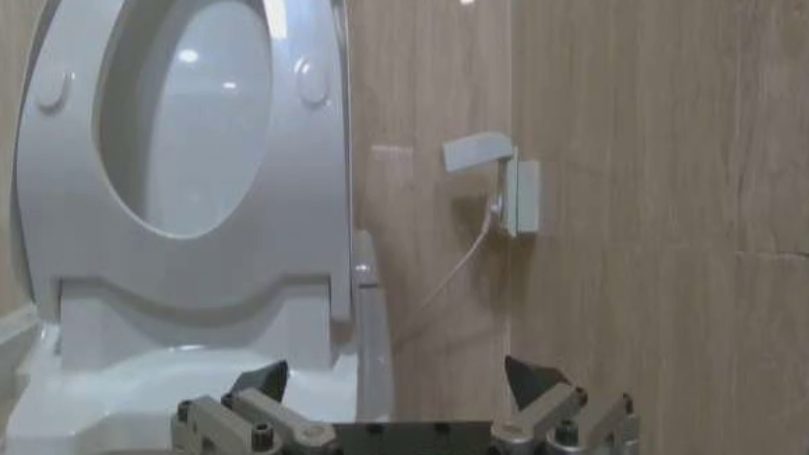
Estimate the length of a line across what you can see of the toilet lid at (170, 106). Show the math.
True size: about 35.7 cm
Edges: (22, 107), (345, 106)
Size in the image = sqrt((345 - 22)^2 + (107 - 106)^2) = 323 px
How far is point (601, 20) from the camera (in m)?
0.522
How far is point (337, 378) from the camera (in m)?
0.511
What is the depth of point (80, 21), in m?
0.518
